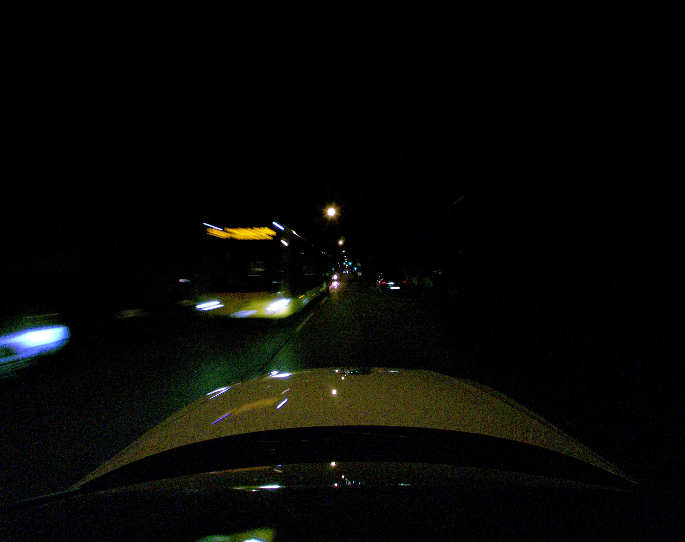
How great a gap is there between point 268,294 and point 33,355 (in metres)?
4.52

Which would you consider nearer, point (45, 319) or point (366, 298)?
point (45, 319)

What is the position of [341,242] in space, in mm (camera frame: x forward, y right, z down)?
(59564, -1332, -6281)

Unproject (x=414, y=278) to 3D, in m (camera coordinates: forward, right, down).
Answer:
(23.18, 6.08, 0.77)

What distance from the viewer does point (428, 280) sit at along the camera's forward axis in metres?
19.0

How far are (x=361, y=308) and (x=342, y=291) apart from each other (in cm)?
975

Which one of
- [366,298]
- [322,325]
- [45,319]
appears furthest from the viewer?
[366,298]

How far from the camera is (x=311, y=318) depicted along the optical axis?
8449 mm

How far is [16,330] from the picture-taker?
391 cm

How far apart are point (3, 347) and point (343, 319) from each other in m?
6.72

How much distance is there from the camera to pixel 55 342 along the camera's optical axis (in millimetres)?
4429

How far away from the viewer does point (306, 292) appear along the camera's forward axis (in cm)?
1043

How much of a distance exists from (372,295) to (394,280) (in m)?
1.81

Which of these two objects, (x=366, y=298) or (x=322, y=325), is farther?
(x=366, y=298)

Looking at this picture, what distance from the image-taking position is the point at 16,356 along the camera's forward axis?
3916 millimetres

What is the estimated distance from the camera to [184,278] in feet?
44.1

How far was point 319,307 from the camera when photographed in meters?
11.2

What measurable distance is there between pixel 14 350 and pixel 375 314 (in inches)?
316

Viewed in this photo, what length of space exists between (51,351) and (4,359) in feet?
2.13

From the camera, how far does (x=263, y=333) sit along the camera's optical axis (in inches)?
263

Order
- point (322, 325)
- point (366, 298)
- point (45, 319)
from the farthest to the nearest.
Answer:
point (366, 298)
point (322, 325)
point (45, 319)

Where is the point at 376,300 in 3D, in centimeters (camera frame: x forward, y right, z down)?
(1348, 156, 159)
